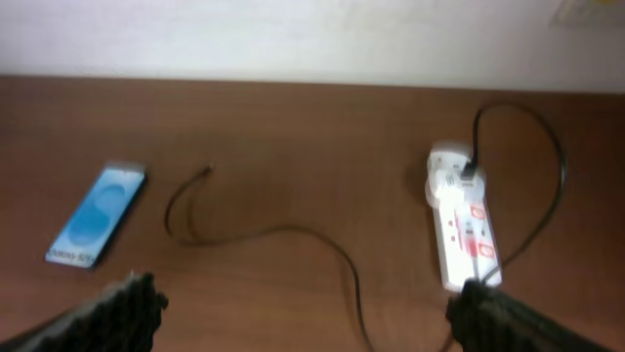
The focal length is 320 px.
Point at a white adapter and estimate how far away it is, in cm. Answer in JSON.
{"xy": [454, 195], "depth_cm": 40.4}
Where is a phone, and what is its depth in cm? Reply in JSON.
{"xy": [85, 235], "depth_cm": 43.3}
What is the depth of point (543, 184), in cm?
47.7
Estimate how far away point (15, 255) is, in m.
0.427
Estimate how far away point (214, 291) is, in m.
0.392
